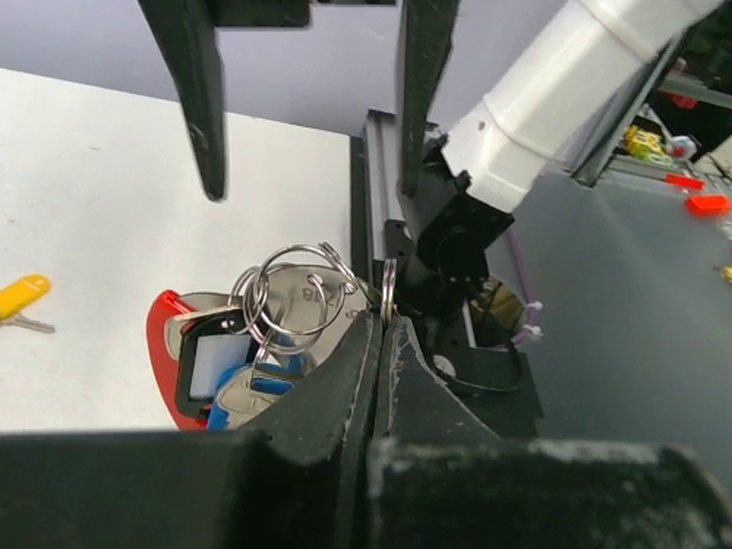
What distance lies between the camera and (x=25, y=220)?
0.486 metres

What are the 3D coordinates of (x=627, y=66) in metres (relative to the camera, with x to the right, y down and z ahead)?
(0.162, -0.129, 0.343)

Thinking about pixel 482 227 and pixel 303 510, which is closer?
pixel 303 510

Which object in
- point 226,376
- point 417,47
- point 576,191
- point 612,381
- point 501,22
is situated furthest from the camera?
point 576,191

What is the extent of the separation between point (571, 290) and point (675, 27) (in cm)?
31.5

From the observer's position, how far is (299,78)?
0.688 m

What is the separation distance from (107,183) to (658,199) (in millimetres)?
678

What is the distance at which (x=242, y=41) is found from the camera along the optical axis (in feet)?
2.145

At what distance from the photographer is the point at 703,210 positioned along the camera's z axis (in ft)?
2.468

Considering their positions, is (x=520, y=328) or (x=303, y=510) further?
(x=520, y=328)

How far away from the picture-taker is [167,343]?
16.9 cm

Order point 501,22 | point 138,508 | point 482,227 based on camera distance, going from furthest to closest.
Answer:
1. point 501,22
2. point 482,227
3. point 138,508

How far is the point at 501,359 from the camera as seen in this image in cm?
50.0

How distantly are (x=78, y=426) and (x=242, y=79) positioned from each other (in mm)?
449

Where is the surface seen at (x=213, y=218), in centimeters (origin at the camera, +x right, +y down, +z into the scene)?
(-14.0, -5.1, 53.8)

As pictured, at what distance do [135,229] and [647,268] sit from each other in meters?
0.547

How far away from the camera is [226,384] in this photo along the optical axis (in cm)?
16.2

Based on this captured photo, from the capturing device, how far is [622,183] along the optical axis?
0.771m

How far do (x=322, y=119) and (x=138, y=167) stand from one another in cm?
25.2

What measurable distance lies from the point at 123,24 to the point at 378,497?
71.3 cm

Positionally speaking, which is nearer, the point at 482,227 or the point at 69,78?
the point at 482,227

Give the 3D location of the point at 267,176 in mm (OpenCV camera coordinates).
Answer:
(-101, -101, 597)

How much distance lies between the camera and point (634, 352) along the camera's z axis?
0.551 meters
